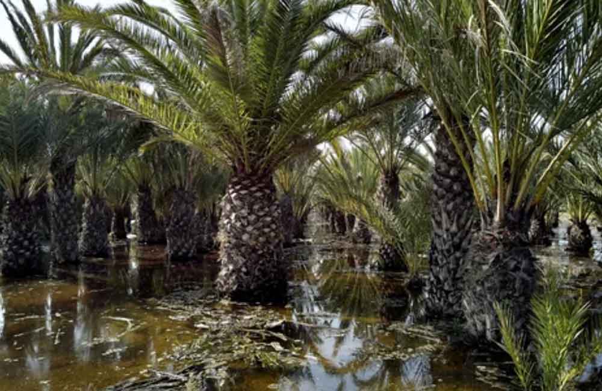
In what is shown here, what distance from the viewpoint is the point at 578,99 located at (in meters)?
4.54

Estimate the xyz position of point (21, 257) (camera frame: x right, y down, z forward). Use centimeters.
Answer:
(-630, 139, 1046)

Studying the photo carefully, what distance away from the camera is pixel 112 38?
7.75m

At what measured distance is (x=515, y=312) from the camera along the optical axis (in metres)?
4.89

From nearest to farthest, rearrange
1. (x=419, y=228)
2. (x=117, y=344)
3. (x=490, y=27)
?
(x=490, y=27) < (x=117, y=344) < (x=419, y=228)

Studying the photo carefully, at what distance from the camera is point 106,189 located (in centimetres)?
1805

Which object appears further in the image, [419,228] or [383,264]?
[383,264]

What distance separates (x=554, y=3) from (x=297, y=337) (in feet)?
14.8

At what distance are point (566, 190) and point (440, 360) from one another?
22.7ft

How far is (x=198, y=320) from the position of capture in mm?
6637

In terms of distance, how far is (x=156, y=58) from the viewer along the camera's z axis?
24.2ft

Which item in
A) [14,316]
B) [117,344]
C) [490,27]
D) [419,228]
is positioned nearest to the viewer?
[490,27]

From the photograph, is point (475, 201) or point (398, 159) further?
point (398, 159)

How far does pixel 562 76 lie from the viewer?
4.54m

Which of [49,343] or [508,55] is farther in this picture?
[49,343]

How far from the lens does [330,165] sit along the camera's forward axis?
1597cm

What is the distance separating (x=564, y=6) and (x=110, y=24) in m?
6.24

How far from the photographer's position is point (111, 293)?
8.66 m

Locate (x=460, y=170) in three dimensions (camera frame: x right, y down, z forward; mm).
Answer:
(2169, -340, 6309)

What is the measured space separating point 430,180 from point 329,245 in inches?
272

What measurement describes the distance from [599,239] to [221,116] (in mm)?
19187

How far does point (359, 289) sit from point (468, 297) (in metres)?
3.71

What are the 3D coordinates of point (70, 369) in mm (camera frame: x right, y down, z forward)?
(-2377, 1795, 4770)
